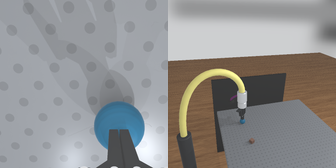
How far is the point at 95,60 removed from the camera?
157 millimetres

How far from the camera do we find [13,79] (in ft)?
0.56

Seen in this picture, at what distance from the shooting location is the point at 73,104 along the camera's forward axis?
0.565 ft

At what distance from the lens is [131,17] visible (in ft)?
0.47

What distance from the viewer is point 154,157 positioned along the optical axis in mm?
184

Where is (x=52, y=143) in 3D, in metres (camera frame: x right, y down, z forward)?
(-0.031, 0.060, 0.188)

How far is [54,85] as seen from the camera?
16.8 cm

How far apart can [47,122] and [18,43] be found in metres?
0.08

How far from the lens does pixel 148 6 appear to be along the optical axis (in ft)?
0.46

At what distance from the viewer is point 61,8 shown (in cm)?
14.7

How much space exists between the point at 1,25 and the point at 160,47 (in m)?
0.13

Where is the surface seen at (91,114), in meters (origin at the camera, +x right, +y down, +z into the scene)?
(0.007, 0.029, 0.174)

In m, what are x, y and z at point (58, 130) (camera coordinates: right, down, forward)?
(-0.025, 0.045, 0.183)

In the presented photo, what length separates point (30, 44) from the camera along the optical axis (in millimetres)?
158
